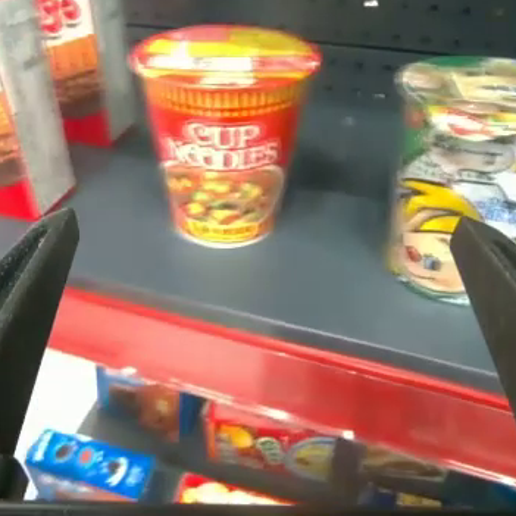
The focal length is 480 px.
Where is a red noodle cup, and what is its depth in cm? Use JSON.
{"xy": [224, 74], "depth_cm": 22.1}
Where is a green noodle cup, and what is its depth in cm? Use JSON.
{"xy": [512, 119], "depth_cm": 18.2}
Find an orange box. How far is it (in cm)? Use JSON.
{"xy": [81, 9], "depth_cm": 31.3}
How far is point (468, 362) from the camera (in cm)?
22.1
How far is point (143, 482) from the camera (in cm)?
50.2
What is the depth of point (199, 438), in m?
0.622
